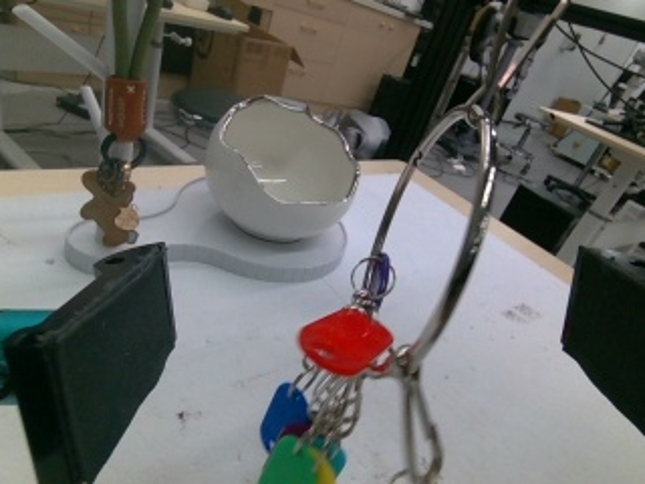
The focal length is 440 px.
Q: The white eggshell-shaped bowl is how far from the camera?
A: Roughly 0.439 meters from the viewpoint.
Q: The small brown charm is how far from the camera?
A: Roughly 0.291 meters from the viewpoint.
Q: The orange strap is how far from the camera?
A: Roughly 0.252 meters from the viewpoint.
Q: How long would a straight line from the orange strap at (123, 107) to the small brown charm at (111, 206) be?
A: That's roughly 0.072 meters.
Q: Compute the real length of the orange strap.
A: Probably 0.035 meters.
